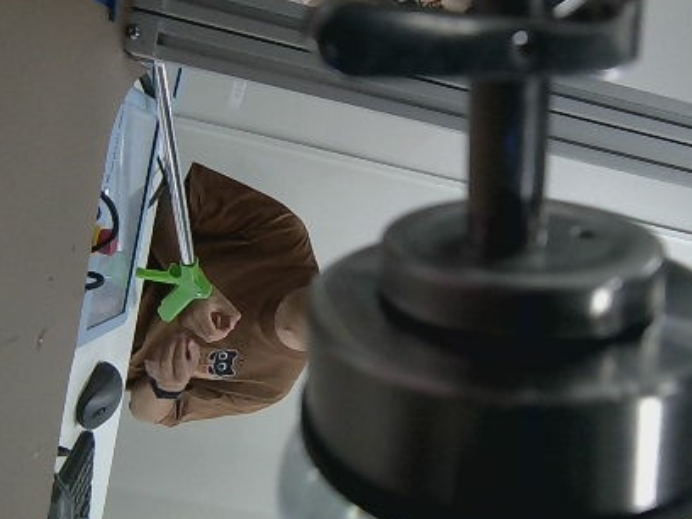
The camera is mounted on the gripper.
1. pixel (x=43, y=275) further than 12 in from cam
yes
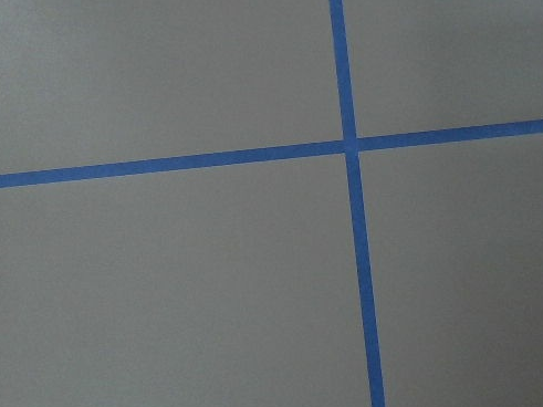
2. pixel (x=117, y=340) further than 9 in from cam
yes
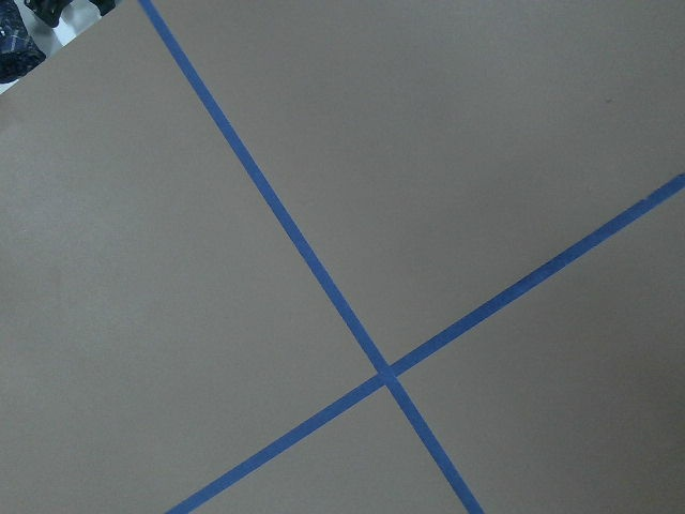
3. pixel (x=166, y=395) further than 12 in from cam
yes
